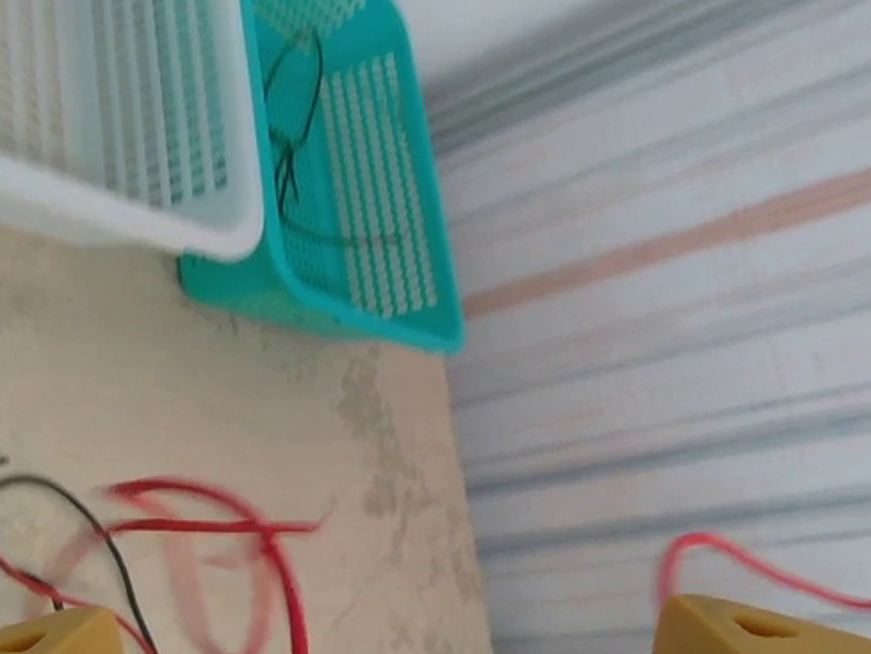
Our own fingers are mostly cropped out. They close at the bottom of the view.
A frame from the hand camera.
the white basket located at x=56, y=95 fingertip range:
41.2cm
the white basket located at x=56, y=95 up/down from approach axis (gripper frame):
up by 4.3cm
